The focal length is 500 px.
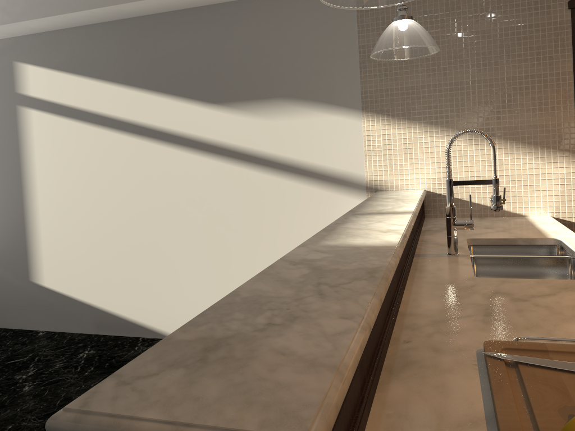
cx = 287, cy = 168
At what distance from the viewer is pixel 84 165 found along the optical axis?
3994 millimetres

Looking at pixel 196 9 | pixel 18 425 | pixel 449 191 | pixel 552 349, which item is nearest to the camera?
pixel 552 349

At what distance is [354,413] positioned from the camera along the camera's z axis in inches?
31.3

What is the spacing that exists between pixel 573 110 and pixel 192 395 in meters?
3.00

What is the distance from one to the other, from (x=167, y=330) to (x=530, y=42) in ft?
10.6

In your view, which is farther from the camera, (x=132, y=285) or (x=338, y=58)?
(x=132, y=285)

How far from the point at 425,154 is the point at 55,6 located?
9.35 feet

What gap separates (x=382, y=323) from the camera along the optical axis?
1151mm

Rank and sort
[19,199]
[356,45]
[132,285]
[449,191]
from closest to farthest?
[449,191] → [356,45] → [132,285] → [19,199]

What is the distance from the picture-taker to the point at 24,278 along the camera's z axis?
424 centimetres

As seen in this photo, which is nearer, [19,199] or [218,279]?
[218,279]

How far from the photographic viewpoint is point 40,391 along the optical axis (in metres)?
3.07

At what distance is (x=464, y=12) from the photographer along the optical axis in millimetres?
3071

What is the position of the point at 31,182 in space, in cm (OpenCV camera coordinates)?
(-215, 12, 417)

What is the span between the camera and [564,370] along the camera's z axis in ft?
3.13

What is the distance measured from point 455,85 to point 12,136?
3.57 meters

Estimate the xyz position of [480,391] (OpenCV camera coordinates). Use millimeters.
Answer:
(364, 420, 935)

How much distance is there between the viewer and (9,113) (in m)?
4.20

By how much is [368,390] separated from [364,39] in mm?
2715

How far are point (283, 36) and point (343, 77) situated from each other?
1.70 feet

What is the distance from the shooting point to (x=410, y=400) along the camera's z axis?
3.00ft

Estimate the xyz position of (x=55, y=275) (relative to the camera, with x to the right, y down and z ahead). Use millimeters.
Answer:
(-1932, 894, 4136)

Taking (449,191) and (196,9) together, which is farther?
(196,9)
